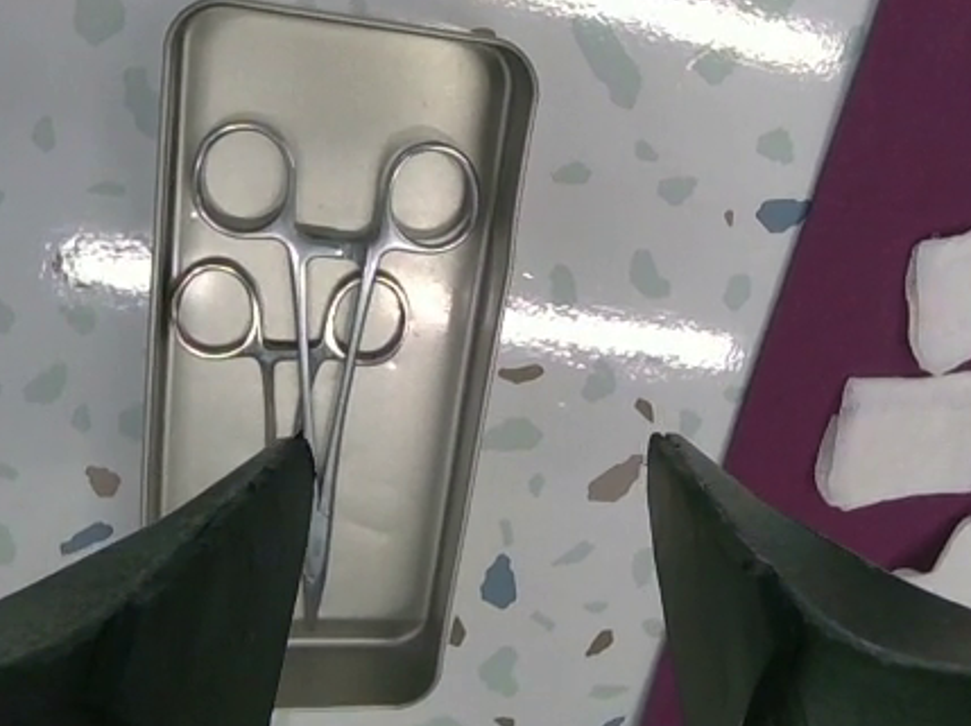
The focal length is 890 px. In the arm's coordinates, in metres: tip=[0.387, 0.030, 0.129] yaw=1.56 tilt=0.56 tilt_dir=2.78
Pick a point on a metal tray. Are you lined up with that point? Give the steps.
Metal tray: pixel (351, 89)
Spot straight below the gripper: (412, 262)
Error right in the picture ≈ -0.016 m
Error up in the picture ≈ 0.049 m
Picture right, in the arm's axes = (cos(yaw), sin(yaw)) = (cos(1.56), sin(1.56)) = (0.011, 1.000)
Picture up, in the arm's axes = (-sin(yaw), cos(yaw)) = (-1.000, 0.011)
Move = error right × picture right + error up × picture up = -0.016 × (0.011, 1.000) + 0.049 × (-1.000, 0.011) = (-0.049, -0.015) m
New position = tip + move = (0.387, 0.030) + (-0.049, -0.015) = (0.338, 0.015) m
Distance to move = √((-0.049)² + (-0.015)²) = 0.051 m
Lined up (within 0.02 m)? 0.051 ≥ 0.02, so no
